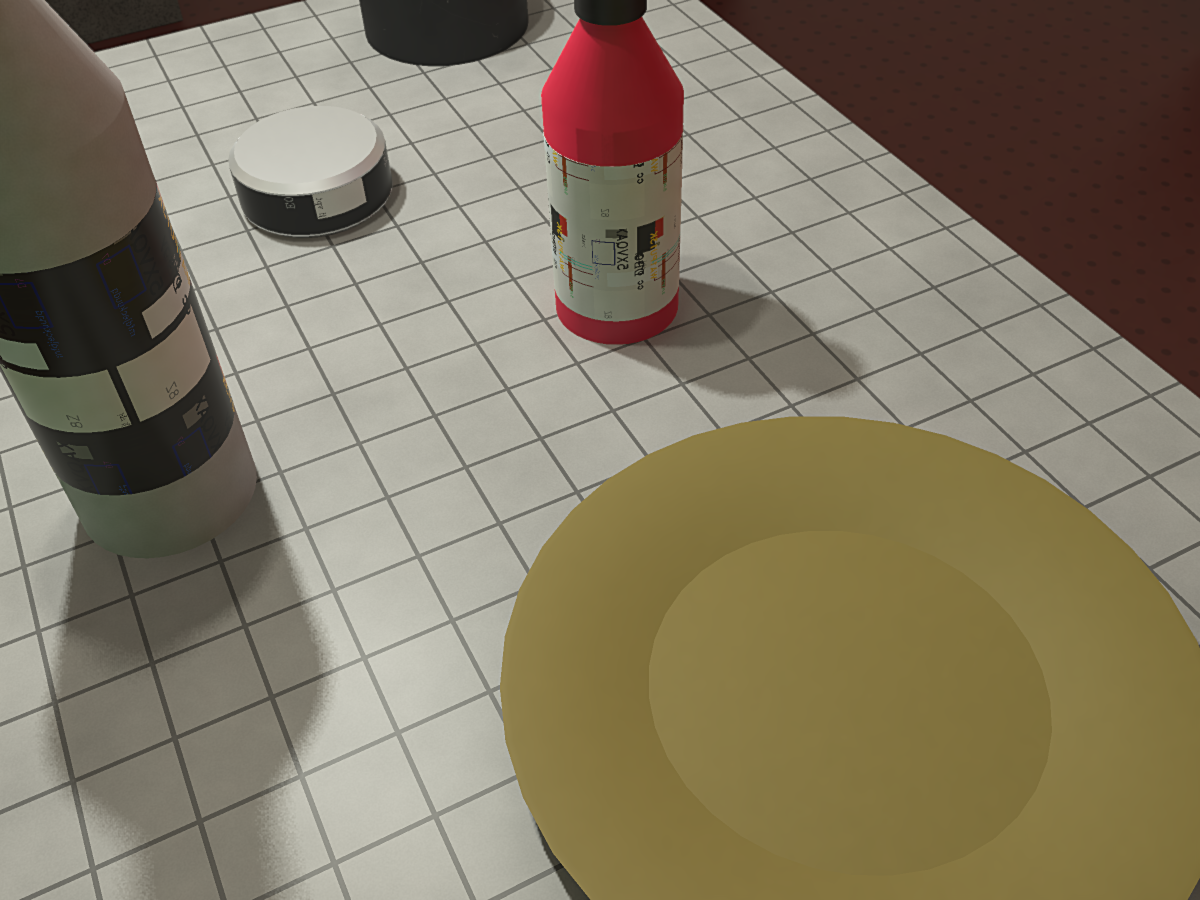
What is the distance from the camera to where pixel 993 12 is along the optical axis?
2.60 meters

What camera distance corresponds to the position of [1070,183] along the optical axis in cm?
215.6

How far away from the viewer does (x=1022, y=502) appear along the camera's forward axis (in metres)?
0.49

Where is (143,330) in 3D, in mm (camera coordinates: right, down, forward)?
(-163, -43, 426)

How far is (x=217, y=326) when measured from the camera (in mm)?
601

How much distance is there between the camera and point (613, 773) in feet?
1.36

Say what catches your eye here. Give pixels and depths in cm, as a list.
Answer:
- plate (851, 680): 44.5 cm

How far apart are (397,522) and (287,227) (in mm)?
216

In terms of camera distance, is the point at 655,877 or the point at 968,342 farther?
the point at 968,342

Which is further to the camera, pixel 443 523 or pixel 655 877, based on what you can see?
pixel 443 523

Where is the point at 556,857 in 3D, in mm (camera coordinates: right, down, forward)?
(-14, 132, 387)

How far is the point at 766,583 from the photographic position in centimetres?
47.7

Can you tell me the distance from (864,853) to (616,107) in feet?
1.00

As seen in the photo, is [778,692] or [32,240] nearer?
[32,240]

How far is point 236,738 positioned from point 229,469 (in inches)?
4.55

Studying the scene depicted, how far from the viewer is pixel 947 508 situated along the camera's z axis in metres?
0.49

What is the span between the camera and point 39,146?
0.37 m
